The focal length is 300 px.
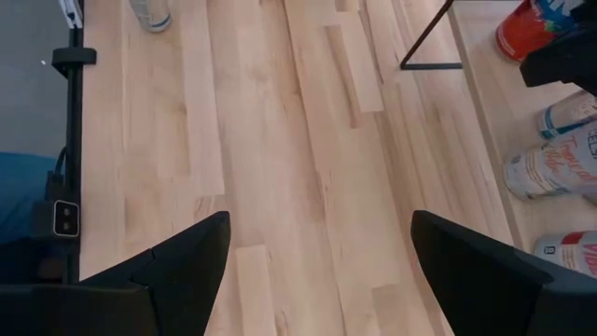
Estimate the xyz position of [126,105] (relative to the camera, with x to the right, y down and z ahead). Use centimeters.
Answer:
(-25.5, -9.7, 45.4)

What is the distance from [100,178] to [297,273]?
1.001 ft

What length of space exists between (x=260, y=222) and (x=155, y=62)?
30.6cm

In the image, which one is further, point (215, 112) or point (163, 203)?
point (215, 112)

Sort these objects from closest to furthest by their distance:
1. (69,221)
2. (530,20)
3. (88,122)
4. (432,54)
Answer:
(530,20), (69,221), (88,122), (432,54)

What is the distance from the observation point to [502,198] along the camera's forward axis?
335mm

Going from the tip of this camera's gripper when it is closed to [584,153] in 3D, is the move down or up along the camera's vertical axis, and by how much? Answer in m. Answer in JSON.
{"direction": "up", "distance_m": 0.032}

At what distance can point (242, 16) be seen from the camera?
0.52 metres

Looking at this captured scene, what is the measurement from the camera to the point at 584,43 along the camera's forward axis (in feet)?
0.51

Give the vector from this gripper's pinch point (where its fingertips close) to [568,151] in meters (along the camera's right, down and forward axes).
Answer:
(0.227, -0.034, 0.150)

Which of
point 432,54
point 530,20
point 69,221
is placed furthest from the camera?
point 432,54

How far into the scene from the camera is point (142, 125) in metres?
0.45

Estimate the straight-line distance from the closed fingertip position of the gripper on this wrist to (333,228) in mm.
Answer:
341

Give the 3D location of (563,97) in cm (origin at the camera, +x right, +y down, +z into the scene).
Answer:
(33.4, -9.0, 37.1)

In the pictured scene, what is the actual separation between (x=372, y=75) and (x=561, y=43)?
0.37 meters

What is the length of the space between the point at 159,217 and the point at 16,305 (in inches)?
16.27

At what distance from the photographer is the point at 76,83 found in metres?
0.45

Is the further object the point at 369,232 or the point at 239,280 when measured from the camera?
the point at 369,232

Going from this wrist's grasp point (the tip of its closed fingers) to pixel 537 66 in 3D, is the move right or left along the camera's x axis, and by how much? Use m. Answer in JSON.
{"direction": "right", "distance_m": 0.135}

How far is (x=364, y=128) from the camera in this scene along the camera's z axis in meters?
0.49

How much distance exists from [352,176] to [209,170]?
0.21 meters

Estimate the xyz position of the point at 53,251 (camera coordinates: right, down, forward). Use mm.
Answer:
(-304, 103, 376)

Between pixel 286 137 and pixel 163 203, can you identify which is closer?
pixel 163 203

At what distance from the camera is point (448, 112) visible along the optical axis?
0.52m

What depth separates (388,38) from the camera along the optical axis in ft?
1.79

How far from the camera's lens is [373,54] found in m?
0.53

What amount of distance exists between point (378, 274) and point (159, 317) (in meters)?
0.41
